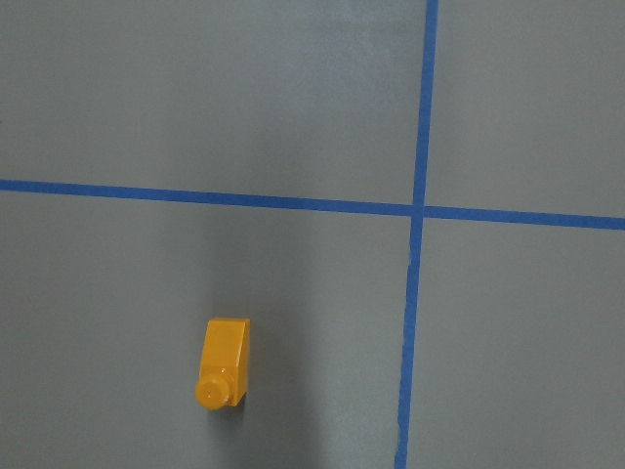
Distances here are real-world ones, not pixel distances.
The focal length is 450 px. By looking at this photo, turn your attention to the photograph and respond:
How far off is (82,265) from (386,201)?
0.274 metres

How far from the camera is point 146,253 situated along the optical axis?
15.70 inches

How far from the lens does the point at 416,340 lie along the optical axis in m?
0.382

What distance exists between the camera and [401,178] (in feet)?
1.265

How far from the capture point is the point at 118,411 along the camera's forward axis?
39.8 centimetres

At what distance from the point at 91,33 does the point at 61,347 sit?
28.3cm

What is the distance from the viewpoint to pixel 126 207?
15.78 inches

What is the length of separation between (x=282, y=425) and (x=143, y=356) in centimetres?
13.6

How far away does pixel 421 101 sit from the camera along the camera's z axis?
386 millimetres

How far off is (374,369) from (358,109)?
223 millimetres

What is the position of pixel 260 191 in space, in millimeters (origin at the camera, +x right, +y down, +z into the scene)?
(-47, -37, 393)

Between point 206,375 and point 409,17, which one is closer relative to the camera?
point 206,375

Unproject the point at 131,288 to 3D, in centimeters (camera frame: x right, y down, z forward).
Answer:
(-16.1, 4.9, 39.9)

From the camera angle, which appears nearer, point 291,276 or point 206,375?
point 206,375

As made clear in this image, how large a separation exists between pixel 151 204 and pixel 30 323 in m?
0.154

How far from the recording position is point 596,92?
0.376m

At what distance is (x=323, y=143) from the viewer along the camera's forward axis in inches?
15.38

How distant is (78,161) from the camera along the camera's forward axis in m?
0.405

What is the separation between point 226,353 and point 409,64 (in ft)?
0.935

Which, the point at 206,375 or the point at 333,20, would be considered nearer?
the point at 206,375

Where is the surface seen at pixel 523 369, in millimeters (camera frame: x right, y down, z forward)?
(175, 114, 376)
